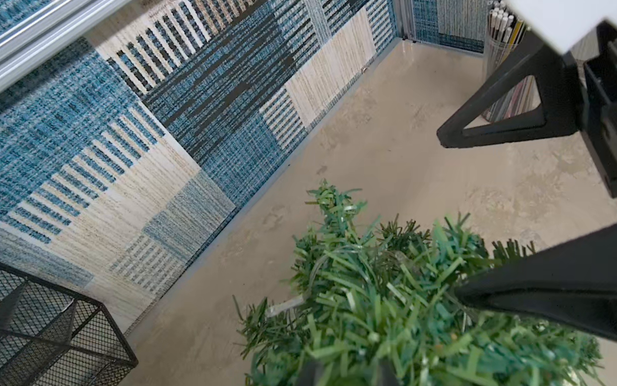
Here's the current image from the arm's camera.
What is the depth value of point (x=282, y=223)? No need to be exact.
62 cm or so.

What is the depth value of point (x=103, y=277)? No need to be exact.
56 cm or so.

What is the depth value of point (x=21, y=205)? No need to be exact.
46 cm or so.

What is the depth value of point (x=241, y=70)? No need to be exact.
59 cm or so.

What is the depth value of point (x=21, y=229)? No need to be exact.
47 cm or so.

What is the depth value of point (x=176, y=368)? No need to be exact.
54 cm or so.

